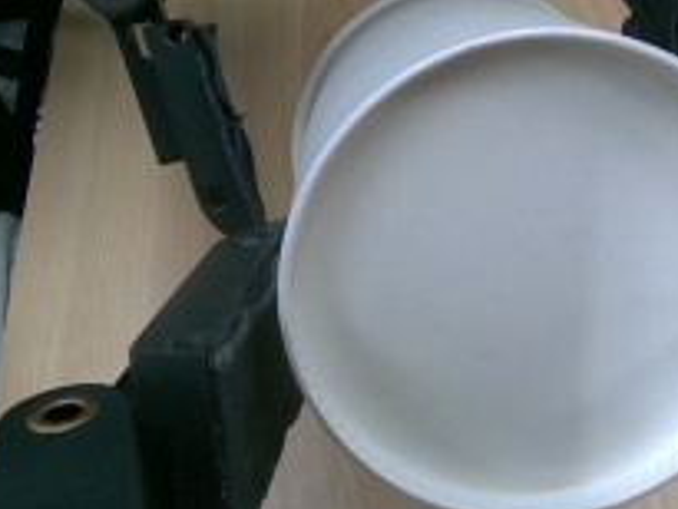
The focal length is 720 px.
Depth estimate for the point at (x=636, y=77), please. Report lengths in centimetres. Answer: 6.4 centimetres.
Tell me the distance from the viewpoint to the point at (x=41, y=203). Report lengths in centimetres. Answer: 28.7 centimetres.
Report the point-to-point distance between the point at (x=424, y=494) and the point at (x=616, y=173). Report lengths in centimetres. Answer: 3.8 centimetres.
Give the depth of the point at (x=547, y=424) relative to the camera. Report lengths in centimetres. Answer: 7.5 centimetres.
How much distance separates the camera from the point at (x=600, y=259) (centimetres)? Answer: 7.0 centimetres.
Estimate how far from the lens the point at (x=424, y=494) is. Report lengths in centimetres. Answer: 7.4 centimetres.
Give the depth of the point at (x=616, y=173) relative to the camera. Report lengths in centimetres. Answer: 6.8 centimetres.
From this vantage point, how far off is the point at (x=653, y=80) (centimetres)? Answer: 6.4 centimetres.
